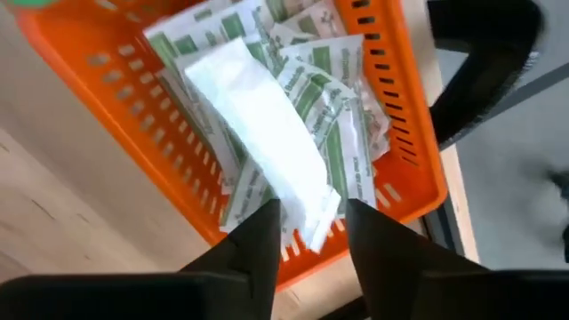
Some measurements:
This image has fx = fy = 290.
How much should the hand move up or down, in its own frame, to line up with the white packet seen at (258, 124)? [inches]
up by 1.2 inches

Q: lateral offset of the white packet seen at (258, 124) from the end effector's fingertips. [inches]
left by 0.9 inches

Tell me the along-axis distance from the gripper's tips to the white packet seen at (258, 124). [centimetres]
1.2 centimetres

